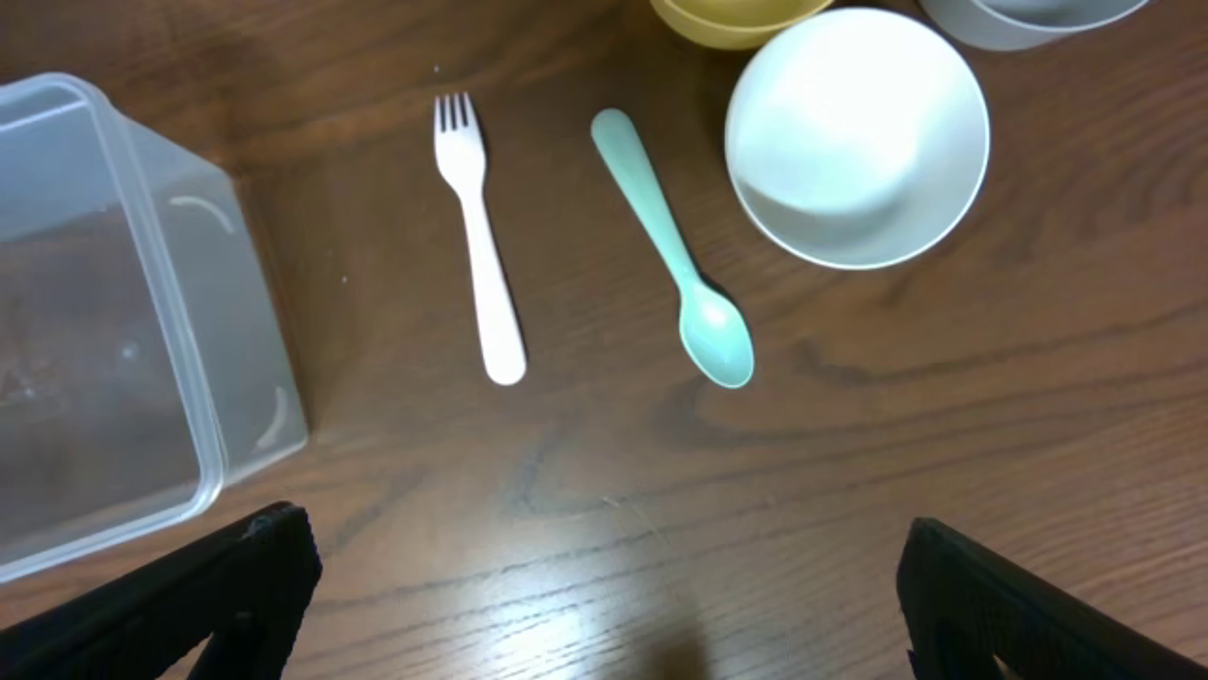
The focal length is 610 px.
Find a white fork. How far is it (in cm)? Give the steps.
Position in the image: (459, 138)
Opposite edges: (448, 94), (506, 383)
Size in the image = √((506 - 448)² + (383 - 94)²) = 295 px
Real size ≈ 15.9 cm
Depth = focal length × real size / size in the image = 610 × 15.9 / 295 = 32.9 cm
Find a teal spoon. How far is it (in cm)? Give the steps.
Position in the image: (714, 337)
Opposite edges: (603, 111), (740, 386)
Size in the image = √((740 - 603)² + (386 - 111)²) = 307 px
Real size ≈ 16.1 cm
Depth = focal length × real size / size in the image = 610 × 16.1 / 307 = 32.0 cm
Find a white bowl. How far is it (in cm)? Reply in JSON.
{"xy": [857, 119], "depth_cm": 32.0}
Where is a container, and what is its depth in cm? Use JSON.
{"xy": [153, 408], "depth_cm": 33.5}
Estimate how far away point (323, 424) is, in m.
0.334
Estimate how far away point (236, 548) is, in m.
0.080
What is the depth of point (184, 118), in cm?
33.6
